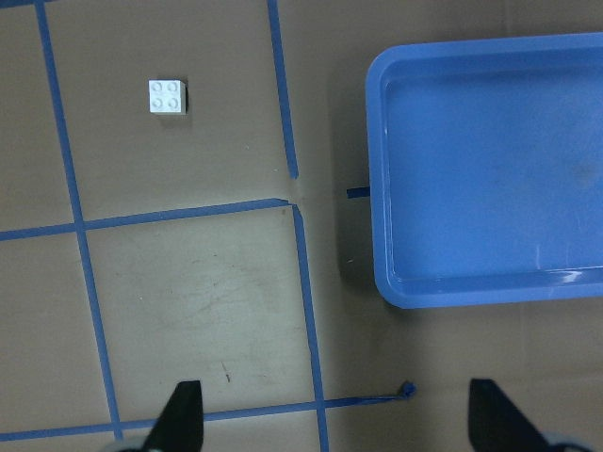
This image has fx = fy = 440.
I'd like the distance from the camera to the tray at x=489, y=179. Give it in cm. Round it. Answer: That's 47 centimeters.
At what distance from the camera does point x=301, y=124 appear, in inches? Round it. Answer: 18 inches or so.
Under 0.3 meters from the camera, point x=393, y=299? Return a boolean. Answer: false
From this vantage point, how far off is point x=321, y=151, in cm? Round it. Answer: I'd estimate 47 centimeters.
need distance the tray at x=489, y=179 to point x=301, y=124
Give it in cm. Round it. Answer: 21 centimeters
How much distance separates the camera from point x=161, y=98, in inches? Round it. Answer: 18 inches.
